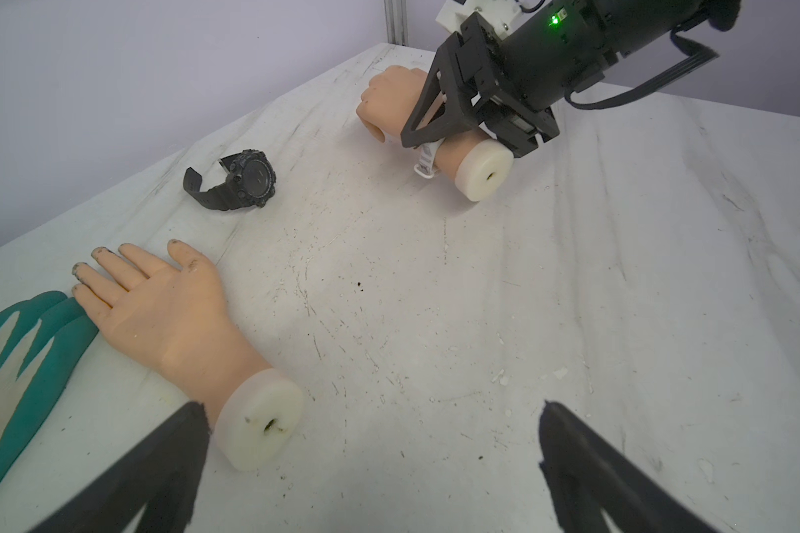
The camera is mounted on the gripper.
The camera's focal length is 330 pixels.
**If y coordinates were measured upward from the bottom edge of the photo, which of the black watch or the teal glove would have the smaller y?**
the teal glove

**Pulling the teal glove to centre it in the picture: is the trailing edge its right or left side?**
left

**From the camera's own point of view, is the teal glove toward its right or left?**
left

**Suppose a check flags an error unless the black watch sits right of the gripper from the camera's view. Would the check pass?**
no

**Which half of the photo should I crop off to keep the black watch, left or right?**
right

